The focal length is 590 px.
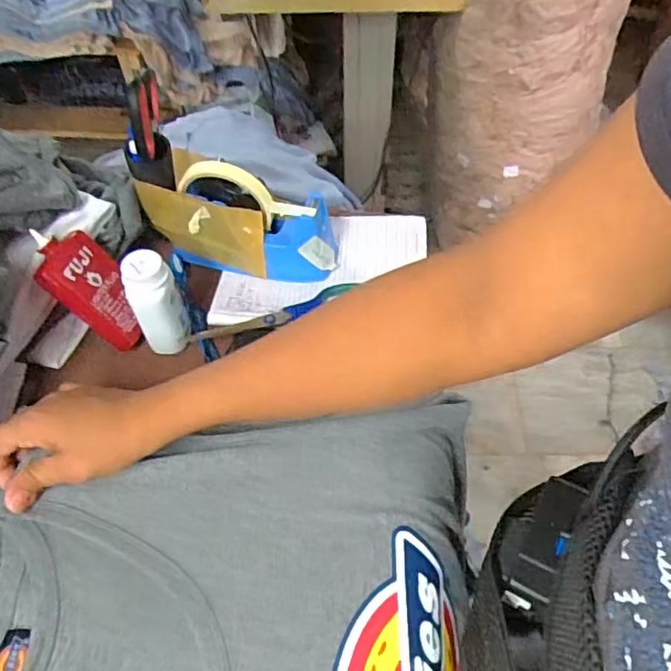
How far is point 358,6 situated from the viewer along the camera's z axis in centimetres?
120.0

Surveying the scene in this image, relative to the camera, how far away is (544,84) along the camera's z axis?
1166 mm

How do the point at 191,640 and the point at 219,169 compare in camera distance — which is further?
the point at 219,169

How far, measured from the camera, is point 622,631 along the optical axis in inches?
9.72

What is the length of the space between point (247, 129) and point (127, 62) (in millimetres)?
900

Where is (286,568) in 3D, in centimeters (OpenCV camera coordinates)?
(-3.3, 15.5, 38.9)

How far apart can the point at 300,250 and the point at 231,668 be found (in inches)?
13.57

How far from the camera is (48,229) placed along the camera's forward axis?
0.517 metres

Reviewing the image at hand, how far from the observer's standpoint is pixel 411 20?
1.339 metres

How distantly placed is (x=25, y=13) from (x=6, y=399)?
144.6 cm

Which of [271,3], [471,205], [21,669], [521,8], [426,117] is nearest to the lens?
[21,669]

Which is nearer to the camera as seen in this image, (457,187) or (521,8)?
(521,8)

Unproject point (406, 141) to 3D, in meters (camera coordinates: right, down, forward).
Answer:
(0.219, -0.598, 1.808)

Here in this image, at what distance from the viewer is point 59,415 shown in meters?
0.383

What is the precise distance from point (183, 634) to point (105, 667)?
0.046 meters

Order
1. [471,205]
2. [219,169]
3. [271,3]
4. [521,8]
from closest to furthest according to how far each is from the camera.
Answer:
1. [219,169]
2. [521,8]
3. [271,3]
4. [471,205]

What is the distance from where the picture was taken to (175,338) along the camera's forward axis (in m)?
0.517

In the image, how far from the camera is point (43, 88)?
210.9 centimetres

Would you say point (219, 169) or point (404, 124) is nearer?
point (219, 169)

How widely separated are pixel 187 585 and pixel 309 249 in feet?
1.001

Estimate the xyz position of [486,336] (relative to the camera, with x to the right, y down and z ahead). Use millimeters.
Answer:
(84, 1, 326)

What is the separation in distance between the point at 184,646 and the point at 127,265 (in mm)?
279

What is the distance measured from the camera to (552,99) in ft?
3.897
